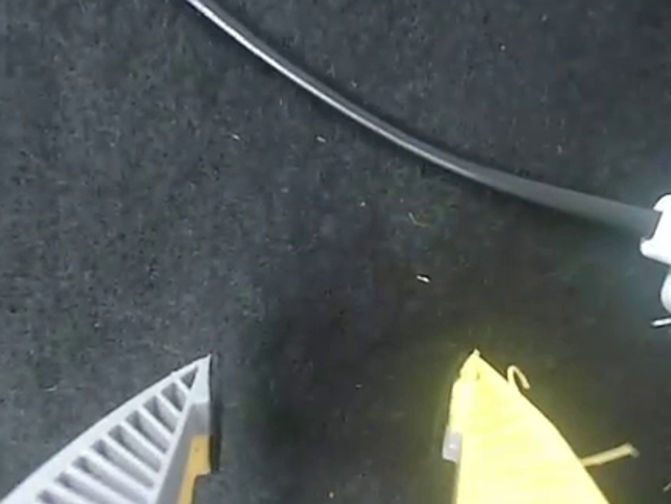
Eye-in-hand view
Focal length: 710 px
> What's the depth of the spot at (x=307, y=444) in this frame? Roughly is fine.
13 cm.
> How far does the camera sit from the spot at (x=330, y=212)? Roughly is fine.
Maybe 13 cm.
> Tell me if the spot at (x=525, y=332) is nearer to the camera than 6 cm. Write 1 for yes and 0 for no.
0
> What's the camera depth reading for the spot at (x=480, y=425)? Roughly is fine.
Its depth is about 10 cm.
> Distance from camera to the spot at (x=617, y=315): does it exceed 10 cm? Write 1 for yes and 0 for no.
1
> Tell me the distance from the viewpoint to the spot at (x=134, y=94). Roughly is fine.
Roughly 13 cm from the viewpoint.
